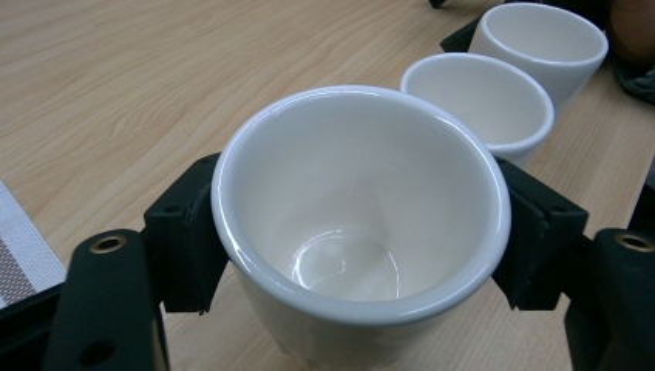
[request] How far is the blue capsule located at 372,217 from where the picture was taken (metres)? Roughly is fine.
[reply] This photo doesn't show any blue capsule.
[request] At which pixel can you see a white cup, and how far away, in metres?
[reply] 363,232, 0.14 metres
[request] Of pixel 593,330 and pixel 329,289, which has the smaller depth?
[reply] Pixel 593,330.
